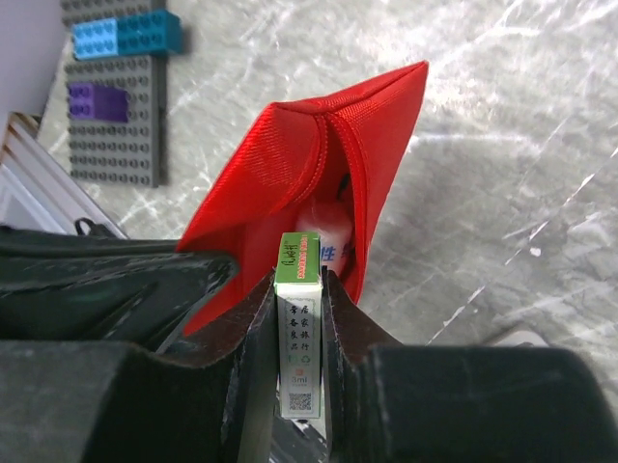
Question: Please tell me the depth of the point at [174, 333] as seen from the camera. Answer in a sentence.
Answer: As far as I can tell, the point at [174, 333] is 158 millimeters from the camera.

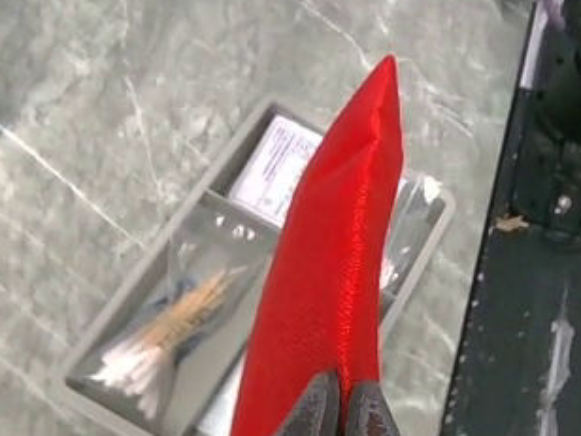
Question: Please tell me the depth of the point at [10, 4] as seen from the camera. Answer in a sentence.
Answer: As far as I can tell, the point at [10, 4] is 545 millimeters from the camera.

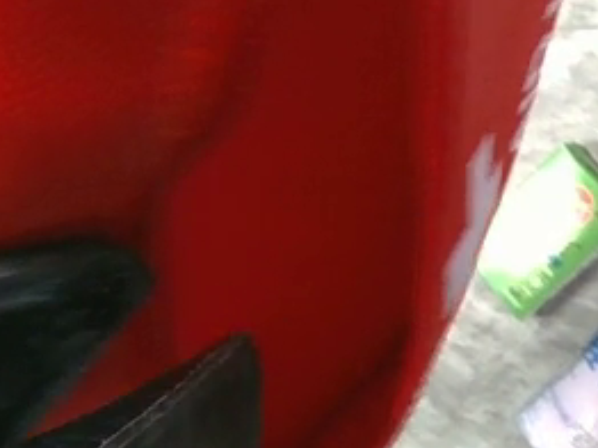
Question: Please tell me the depth of the point at [311, 40] as seen from the camera. Answer in a sentence.
Answer: As far as I can tell, the point at [311, 40] is 102 millimeters from the camera.

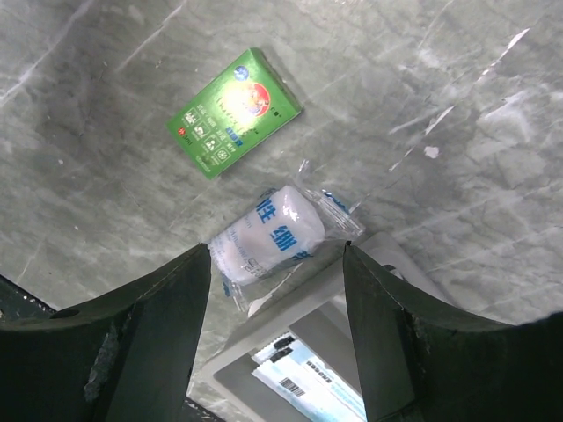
Question: Please tell me the depth of the point at [120, 192] as seen from the camera. Answer in a sentence.
Answer: As far as I can tell, the point at [120, 192] is 207 millimeters from the camera.

